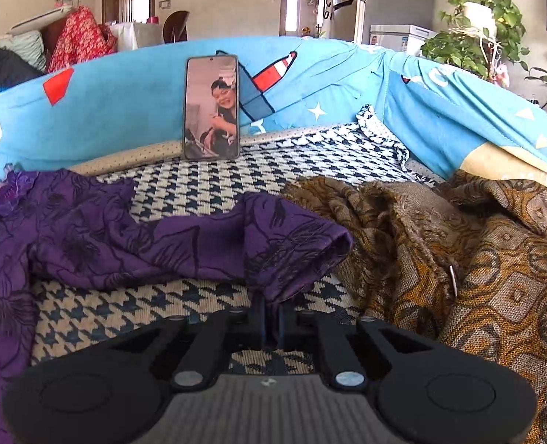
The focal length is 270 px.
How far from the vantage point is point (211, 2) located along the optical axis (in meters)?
2.715

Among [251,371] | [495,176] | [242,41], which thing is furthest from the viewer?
[242,41]

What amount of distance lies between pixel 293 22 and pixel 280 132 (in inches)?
154.70

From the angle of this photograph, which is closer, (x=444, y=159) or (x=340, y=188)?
(x=340, y=188)

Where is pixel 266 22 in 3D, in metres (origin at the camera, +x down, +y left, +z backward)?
(-2.670, 0.077, -2.962)

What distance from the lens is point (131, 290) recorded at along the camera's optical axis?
0.619ft

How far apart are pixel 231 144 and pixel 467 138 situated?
1.034ft

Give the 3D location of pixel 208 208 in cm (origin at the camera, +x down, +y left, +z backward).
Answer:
(-1.3, 6.4, -26.7)

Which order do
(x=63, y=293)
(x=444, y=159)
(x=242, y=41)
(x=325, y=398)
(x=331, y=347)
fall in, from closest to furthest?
(x=325, y=398), (x=331, y=347), (x=63, y=293), (x=444, y=159), (x=242, y=41)

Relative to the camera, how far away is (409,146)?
0.377 meters

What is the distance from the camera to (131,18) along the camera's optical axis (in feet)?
9.254

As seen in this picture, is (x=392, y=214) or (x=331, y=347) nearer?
(x=331, y=347)

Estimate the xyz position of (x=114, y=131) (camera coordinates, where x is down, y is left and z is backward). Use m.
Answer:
(-0.138, 0.237, -0.346)

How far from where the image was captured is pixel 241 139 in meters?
0.384

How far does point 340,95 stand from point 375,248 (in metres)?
0.324

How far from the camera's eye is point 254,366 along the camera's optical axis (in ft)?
0.488

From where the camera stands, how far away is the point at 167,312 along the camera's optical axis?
177mm

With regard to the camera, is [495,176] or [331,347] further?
[495,176]

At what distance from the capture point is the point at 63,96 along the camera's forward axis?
0.300 metres

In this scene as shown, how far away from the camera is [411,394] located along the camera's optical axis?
0.045 meters

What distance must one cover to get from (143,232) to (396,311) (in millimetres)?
186

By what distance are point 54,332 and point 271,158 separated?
0.318 meters

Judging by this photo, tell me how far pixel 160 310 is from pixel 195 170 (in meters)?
0.198
